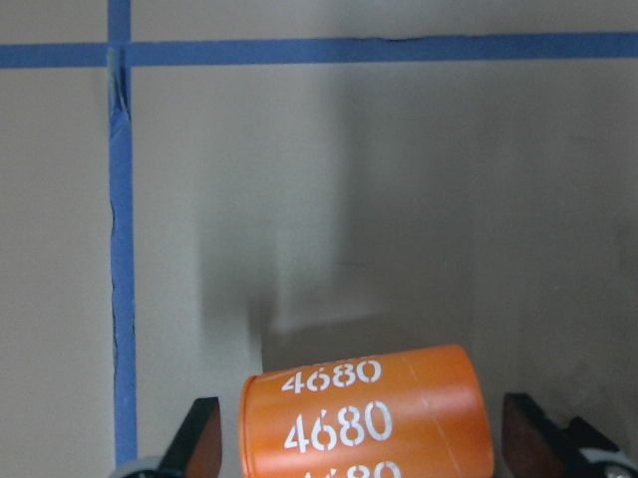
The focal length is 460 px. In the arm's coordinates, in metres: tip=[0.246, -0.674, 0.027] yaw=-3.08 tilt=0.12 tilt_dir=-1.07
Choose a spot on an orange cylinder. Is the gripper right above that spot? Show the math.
Orange cylinder: at (393, 415)
Spot straight below the gripper: (357, 406)
Error right in the image ≈ 0.011 m
Error up in the image ≈ 0.002 m
Image right, in the arm's axes = (cos(yaw), sin(yaw)) = (cos(-3.08), sin(-3.08)) = (-0.998, -0.062)
Image up, in the arm's axes = (-sin(yaw), cos(yaw)) = (0.062, -0.998)
Move = error right * image right + error up * image up = 0.011 * (-0.998, -0.062) + 0.002 * (0.062, -0.998) = (-0.011, -0.003) m
Goal = tip + move = (0.246, -0.674) + (-0.011, -0.003) = (0.235, -0.677) m
Distance to move = sqrt((-0.011)^2 + (-0.003)^2) = 0.011 m
Lined up (within 0.02 m)? 0.011 < 0.02, so yes
